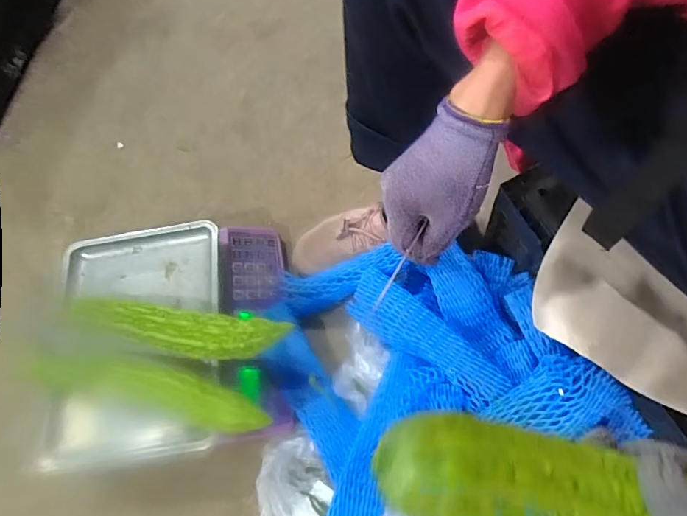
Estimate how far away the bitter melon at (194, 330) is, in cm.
55.2
